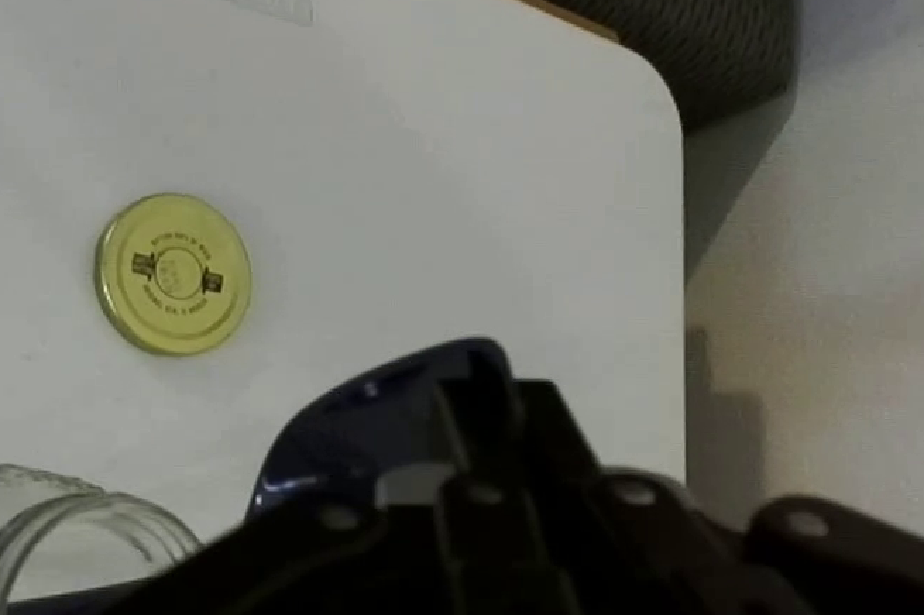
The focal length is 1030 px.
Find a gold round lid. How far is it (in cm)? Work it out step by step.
Pixel: (172, 267)
Opposite edges: (173, 193), (173, 354)
Size in the image = 354 - 193 = 161 px
Actual size ≈ 6.6 cm
Depth = focal length · actual size / size in the image = 1030 · 6.6 / 161 = 42.2 cm
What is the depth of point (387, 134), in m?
0.497
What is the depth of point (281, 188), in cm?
45.9
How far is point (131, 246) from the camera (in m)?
0.407
